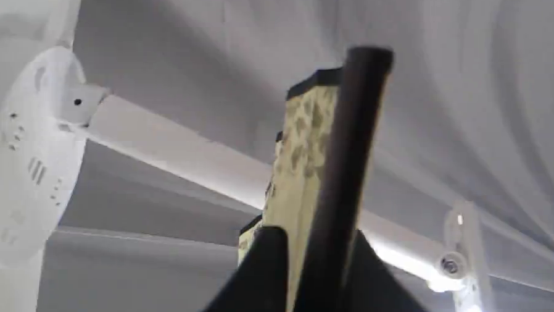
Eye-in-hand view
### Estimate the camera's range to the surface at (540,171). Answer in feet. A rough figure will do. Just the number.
4

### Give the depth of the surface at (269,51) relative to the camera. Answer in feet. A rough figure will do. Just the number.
4

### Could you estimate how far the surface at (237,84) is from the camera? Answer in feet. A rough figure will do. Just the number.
4

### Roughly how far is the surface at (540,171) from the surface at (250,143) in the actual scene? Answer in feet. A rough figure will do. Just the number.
2

